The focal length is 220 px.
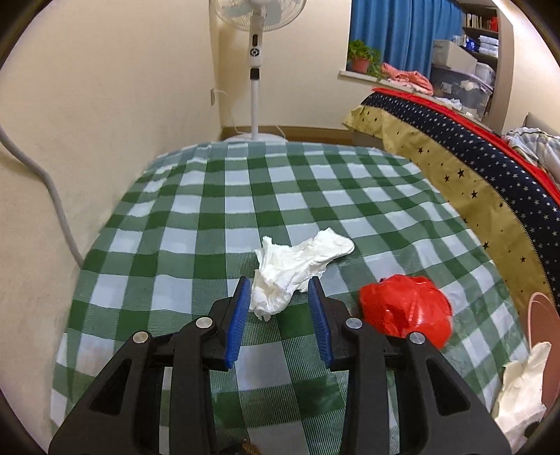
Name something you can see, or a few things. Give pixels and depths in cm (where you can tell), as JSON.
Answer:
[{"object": "table", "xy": [217, 195], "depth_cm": 24.6}, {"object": "curtain", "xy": [402, 31]}, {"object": "white tissue", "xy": [294, 269], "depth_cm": 15.0}, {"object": "glossy red wrapper", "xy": [406, 309], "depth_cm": 11.8}]

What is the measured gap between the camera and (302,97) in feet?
3.80

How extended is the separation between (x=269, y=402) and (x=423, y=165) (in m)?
0.70

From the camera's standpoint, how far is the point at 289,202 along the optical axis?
24.9 cm

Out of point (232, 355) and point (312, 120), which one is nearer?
point (232, 355)

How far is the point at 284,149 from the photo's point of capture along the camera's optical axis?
0.33 m

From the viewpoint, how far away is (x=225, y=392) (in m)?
0.10

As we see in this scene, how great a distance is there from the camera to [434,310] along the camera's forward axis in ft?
0.39

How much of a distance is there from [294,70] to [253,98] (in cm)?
36.2

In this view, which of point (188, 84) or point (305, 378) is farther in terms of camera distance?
point (188, 84)

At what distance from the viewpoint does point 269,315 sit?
0.14m

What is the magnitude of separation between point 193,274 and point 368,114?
944 millimetres

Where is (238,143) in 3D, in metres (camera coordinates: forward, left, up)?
(0.334, 0.068, 0.142)

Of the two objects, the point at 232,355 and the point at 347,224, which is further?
the point at 347,224

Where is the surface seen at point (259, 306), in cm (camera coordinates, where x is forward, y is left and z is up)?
(13.1, 1.3, -4.9)

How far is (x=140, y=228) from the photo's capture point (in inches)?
7.32

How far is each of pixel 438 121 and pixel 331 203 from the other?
53.1 centimetres

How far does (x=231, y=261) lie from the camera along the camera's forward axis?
0.18 meters
